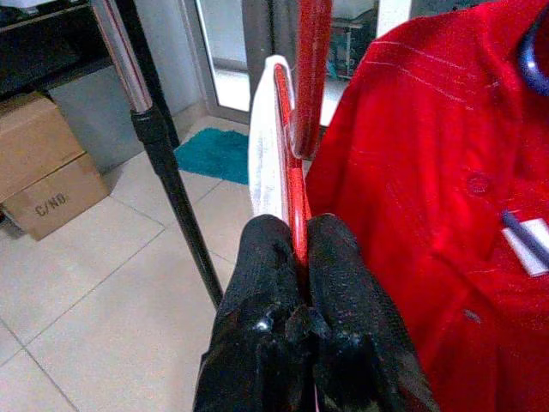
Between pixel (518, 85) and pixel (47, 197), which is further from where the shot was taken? Pixel (47, 197) is further away.
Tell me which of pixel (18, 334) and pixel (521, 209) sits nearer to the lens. Pixel (521, 209), it seems.
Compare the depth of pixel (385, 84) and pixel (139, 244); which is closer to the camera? The closer one is pixel (385, 84).
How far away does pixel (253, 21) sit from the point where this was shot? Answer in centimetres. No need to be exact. Roughly 105 centimeters from the viewpoint.
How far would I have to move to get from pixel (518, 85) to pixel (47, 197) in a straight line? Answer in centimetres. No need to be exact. It comes to 141 centimeters.
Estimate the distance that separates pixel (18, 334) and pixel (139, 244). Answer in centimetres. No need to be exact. My estimate is 41 centimeters.
